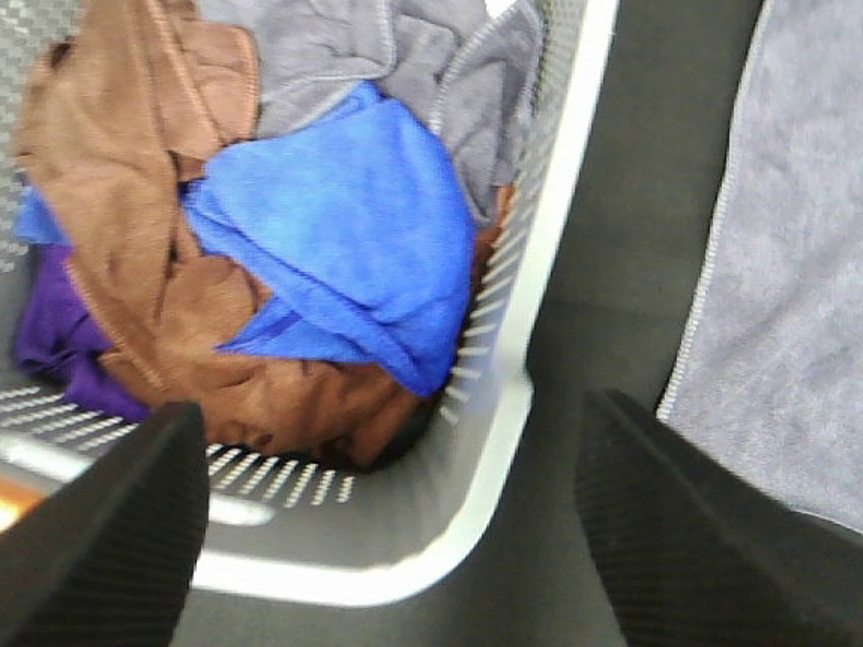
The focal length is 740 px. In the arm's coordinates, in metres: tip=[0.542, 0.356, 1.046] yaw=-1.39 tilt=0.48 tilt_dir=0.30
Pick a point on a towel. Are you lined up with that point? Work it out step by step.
Towel: pixel (767, 391)
Spot straight below the gripper: (405, 376)
Gap right in the picture: about 0.206 m
Gap up in the picture: about -0.006 m
Picture right, in the arm's axes = (cos(yaw), sin(yaw)) = (cos(-1.39), sin(-1.39)) = (0.180, -0.984)
Picture up, in the arm's axes = (-sin(yaw), cos(yaw)) = (0.984, 0.180)
Move = gap right * picture right + gap up * picture up = 0.206 * (0.180, -0.984) + (-0.006) * (0.984, 0.180) = (0.031, -0.204) m
Target = tip + move = (0.542, 0.356) + (0.031, -0.204) = (0.573, 0.152) m
Distance to move = sqrt(0.031^2 + (-0.204)^2) = 0.206 m
Lined up (within 0.02 m)? 0.206 >= 0.02, so no
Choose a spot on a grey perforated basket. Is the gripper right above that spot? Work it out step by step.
Grey perforated basket: pixel (303, 533)
Spot straight below the gripper: (405, 376)
Gap right in the picture: about -0.035 m
Gap up in the picture: about -0.054 m
Picture right, in the arm's axes = (cos(yaw), sin(yaw)) = (cos(-1.39), sin(-1.39)) = (0.180, -0.984)
Picture up, in the arm's axes = (-sin(yaw), cos(yaw)) = (0.984, 0.180)
Move = gap right * picture right + gap up * picture up = -0.035 * (0.180, -0.984) + (-0.054) * (0.984, 0.180) = (-0.059, 0.025) m
Target = tip + move = (0.542, 0.356) + (-0.059, 0.025) = (0.483, 0.381) m
Distance to move = sqrt((-0.059)^2 + 0.025^2) = 0.064 m
Lined up (within 0.02 m)? 0.064 >= 0.02, so no
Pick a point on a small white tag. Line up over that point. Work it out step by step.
Small white tag: pixel (500, 0)
Spot straight below the gripper: (405, 376)
Gap right in the picture: about 0.048 m
Gap up in the picture: about 0.203 m
Picture right, in the arm's axes = (cos(yaw), sin(yaw)) = (cos(-1.39), sin(-1.39)) = (0.180, -0.984)
Picture up, in the arm's axes = (-sin(yaw), cos(yaw)) = (0.984, 0.180)
Move = gap right * picture right + gap up * picture up = 0.048 * (0.180, -0.984) + 0.203 * (0.984, 0.180) = (0.208, -0.011) m
Target = tip + move = (0.542, 0.356) + (0.208, -0.011) = (0.750, 0.345) m
Distance to move = sqrt(0.208^2 + (-0.011)^2) = 0.208 m
Already lined up (within 0.02 m)? 0.208 >= 0.02, so no
